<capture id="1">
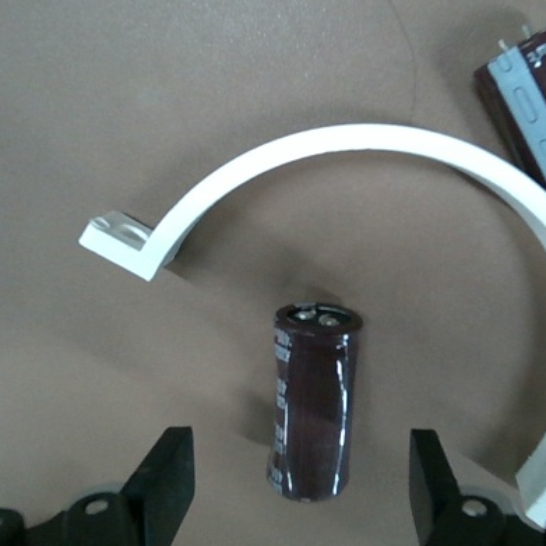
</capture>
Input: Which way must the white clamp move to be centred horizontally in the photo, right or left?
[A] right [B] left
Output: B
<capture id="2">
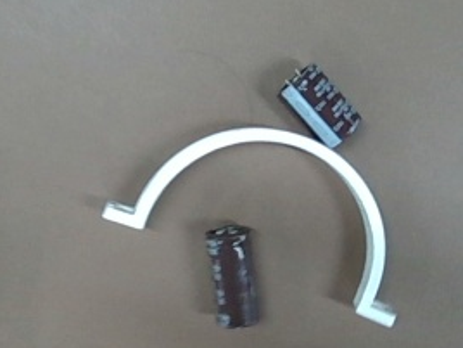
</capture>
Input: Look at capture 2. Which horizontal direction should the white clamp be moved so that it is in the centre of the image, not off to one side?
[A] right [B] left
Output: A
